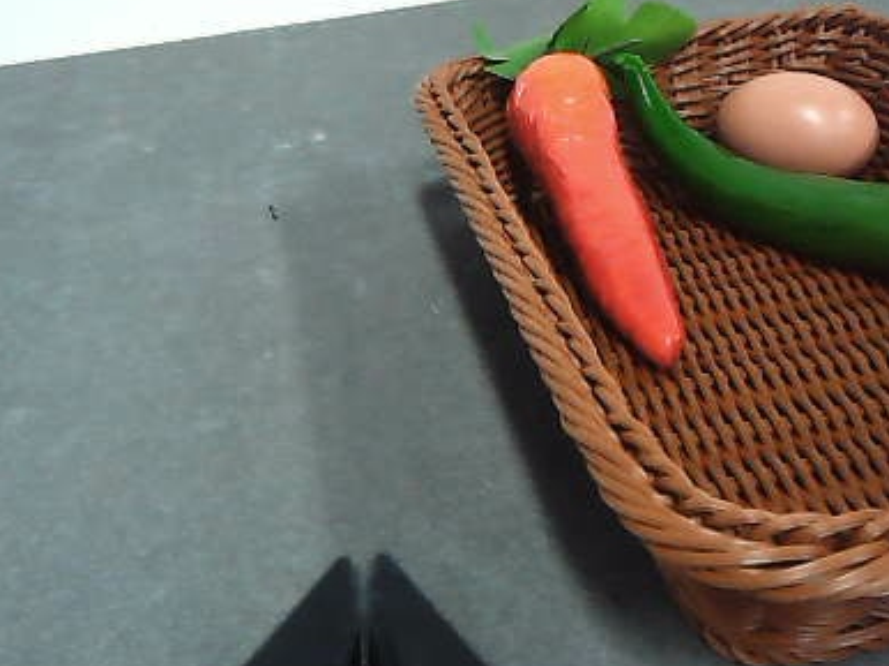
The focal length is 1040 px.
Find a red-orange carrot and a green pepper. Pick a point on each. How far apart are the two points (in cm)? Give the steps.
Red-orange carrot: at (599, 197), depth ~ 35.5 cm
Green pepper: at (818, 210), depth ~ 35.9 cm
Difference across the image ~ 7.5 cm
Depth difference = 35.9 - 35.5 = 0.4 cm
Total distance = sqrt(difference across the image**2 + depth difference**2) = sqrt(7.5**2 + 0.4**2) = 7.5 cm
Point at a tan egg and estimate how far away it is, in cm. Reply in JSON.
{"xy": [795, 120], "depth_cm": 39.4}
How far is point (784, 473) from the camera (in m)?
0.29
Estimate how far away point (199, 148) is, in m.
0.55
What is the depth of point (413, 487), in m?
0.31
